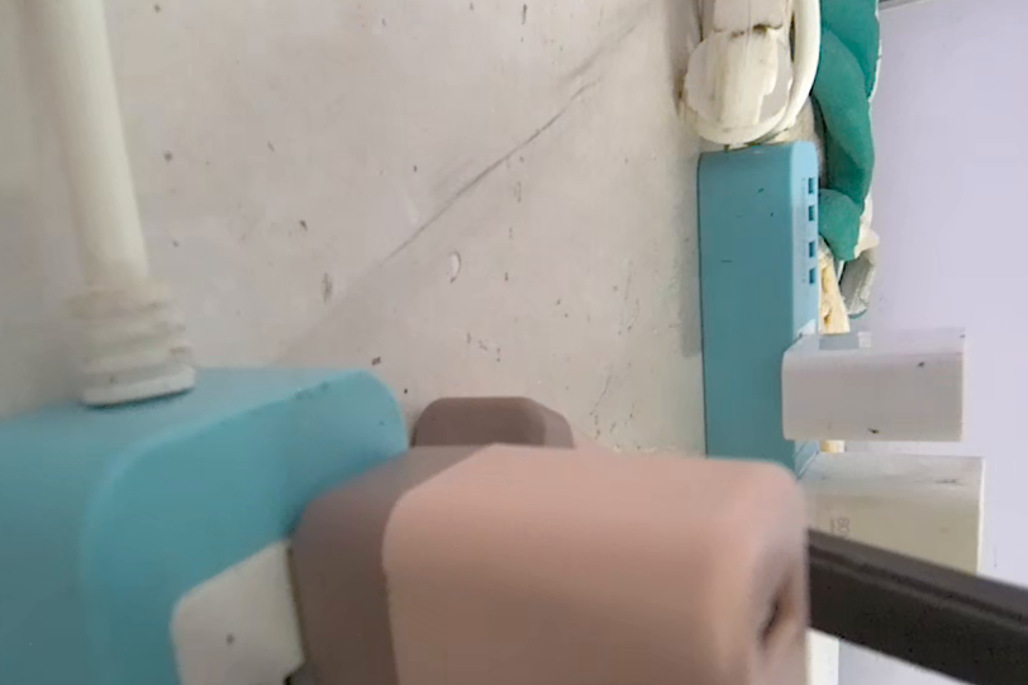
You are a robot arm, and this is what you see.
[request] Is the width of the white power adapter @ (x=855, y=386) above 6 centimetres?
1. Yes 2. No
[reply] 2.
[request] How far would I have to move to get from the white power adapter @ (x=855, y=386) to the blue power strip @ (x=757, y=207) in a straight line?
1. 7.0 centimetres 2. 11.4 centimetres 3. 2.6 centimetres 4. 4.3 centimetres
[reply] 1.
